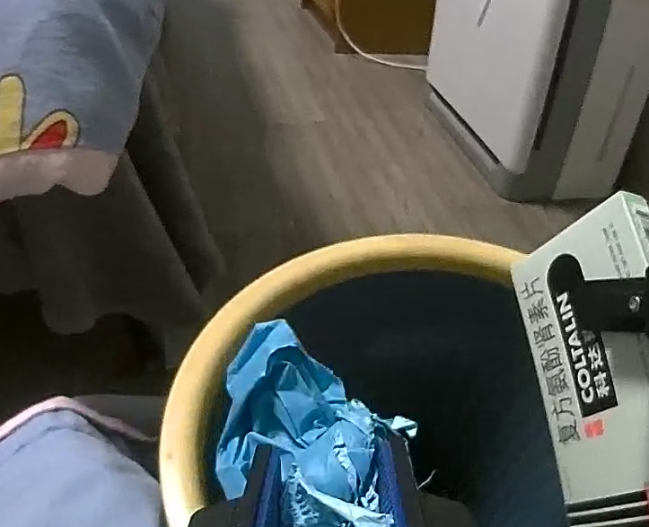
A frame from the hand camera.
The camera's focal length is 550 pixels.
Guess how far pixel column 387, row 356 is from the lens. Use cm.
Its depth is about 35 centimetres.
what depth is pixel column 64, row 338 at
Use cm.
Depth: 57 centimetres.
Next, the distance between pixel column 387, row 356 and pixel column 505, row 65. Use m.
Looks like 0.61 metres.
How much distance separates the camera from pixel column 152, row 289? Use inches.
The depth is 18 inches.
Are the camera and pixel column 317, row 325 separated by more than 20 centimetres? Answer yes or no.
yes
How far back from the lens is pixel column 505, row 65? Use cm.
That's 78 centimetres.
